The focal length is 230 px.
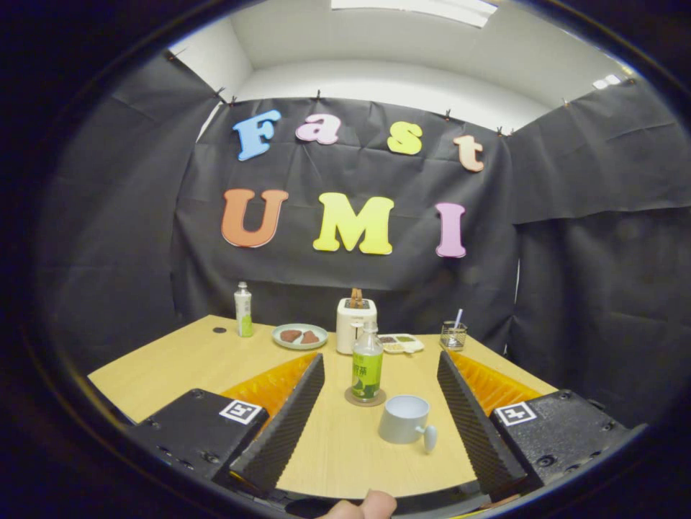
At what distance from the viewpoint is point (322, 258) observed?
3.231 ft

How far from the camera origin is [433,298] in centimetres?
99.5

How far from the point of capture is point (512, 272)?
1.009 metres

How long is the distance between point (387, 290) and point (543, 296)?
779mm

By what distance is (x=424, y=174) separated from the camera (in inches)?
41.58

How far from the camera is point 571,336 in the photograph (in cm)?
57.3

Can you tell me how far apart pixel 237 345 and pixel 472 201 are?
125.1 centimetres

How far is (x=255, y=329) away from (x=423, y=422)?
2.403 ft

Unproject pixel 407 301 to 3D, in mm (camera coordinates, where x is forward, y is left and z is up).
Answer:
(987, -272, -215)

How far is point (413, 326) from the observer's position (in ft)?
3.217

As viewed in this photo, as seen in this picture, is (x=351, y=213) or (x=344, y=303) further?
(x=351, y=213)

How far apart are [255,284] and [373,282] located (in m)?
0.511

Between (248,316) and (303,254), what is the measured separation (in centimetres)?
38.4

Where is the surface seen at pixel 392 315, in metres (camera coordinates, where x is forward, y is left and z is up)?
(0.979, -0.202, -0.282)

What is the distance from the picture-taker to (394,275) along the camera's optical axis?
989 mm

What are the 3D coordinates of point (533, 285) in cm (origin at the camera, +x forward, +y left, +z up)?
(87.5, -93.2, -15.0)

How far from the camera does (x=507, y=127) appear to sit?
1081 millimetres

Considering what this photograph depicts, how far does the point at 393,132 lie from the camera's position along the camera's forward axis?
1058 millimetres

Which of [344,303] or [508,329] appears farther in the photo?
[508,329]

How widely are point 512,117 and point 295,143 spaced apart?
158.7cm
